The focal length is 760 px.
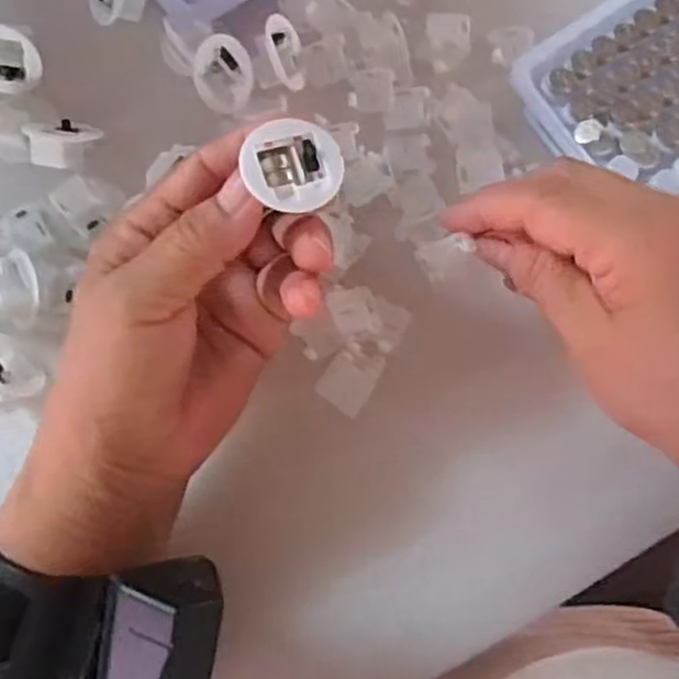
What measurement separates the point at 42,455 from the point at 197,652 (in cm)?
8.1

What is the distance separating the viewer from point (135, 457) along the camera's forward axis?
258mm

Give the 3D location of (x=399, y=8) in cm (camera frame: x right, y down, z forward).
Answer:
(2.9, -15.7, 35.0)

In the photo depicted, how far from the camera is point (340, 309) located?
1.042 ft

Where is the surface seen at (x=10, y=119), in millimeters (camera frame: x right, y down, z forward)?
(-145, -99, 341)

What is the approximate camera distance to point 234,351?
28.3 centimetres

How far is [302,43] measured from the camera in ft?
1.142

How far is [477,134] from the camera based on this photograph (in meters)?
0.333

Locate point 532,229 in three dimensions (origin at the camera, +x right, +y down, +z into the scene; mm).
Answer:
(64, -37, 245)

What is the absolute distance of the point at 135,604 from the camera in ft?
0.785

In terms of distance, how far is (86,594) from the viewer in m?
0.257

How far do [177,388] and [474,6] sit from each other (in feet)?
0.750

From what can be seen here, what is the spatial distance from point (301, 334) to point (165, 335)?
81 millimetres

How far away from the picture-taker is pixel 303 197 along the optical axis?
0.243m

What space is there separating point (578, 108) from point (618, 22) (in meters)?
0.043

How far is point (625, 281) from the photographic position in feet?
0.751
